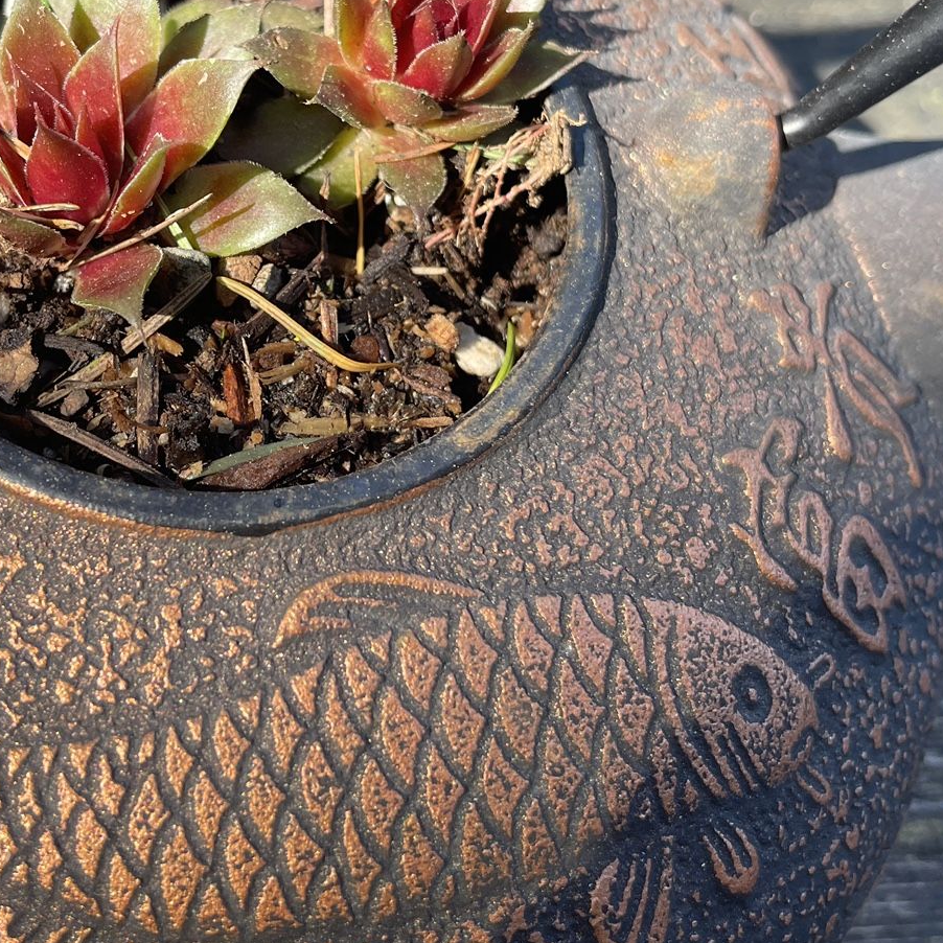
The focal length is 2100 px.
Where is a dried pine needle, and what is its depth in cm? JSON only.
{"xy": [300, 329], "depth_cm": 21.6}
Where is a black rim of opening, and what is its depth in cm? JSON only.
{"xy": [87, 482], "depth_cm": 18.9}
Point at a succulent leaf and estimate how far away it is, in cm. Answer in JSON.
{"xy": [35, 61], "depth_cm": 20.6}
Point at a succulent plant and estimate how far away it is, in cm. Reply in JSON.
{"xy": [81, 124], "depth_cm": 20.5}
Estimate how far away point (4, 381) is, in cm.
20.9
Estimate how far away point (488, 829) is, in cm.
19.0
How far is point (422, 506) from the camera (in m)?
0.20
